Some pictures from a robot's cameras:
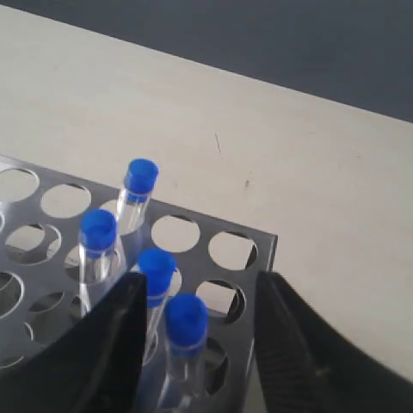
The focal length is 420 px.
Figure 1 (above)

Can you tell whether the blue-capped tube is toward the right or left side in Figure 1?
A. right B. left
B.

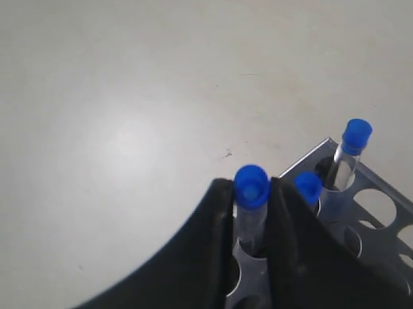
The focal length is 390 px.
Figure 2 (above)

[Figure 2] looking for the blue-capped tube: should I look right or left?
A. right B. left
A.

